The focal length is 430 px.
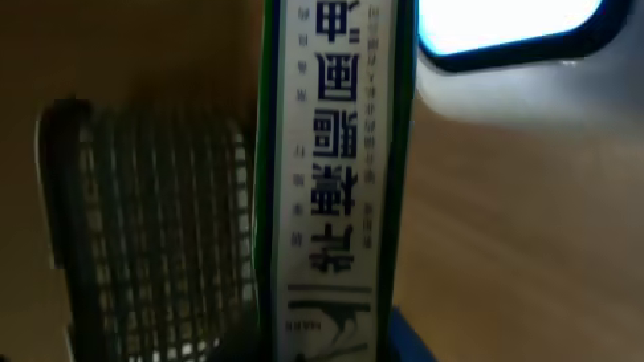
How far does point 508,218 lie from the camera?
19.3 cm

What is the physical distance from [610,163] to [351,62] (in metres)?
0.120

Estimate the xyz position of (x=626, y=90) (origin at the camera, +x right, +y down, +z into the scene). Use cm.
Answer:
(9.9, -2.9, 13.6)

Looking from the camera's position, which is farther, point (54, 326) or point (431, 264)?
point (54, 326)

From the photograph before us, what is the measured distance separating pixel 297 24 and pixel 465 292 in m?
0.194

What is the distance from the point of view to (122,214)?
525 millimetres

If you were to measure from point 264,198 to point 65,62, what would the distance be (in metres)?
0.850

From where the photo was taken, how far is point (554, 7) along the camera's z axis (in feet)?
0.272

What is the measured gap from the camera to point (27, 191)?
823mm

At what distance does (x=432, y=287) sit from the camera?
10.08 inches

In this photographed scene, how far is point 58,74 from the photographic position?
2.518 ft

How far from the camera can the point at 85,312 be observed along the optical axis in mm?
530

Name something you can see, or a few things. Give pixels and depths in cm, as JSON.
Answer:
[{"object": "slim box", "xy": [330, 169], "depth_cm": 7.3}]

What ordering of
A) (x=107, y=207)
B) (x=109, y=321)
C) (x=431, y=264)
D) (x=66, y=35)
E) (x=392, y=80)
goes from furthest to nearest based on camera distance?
1. (x=66, y=35)
2. (x=109, y=321)
3. (x=107, y=207)
4. (x=431, y=264)
5. (x=392, y=80)

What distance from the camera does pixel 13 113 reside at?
0.773m

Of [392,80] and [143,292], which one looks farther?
[143,292]

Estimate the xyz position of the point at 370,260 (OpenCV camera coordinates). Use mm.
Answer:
(8, 14, 74)

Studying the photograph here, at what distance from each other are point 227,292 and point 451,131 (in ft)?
1.584
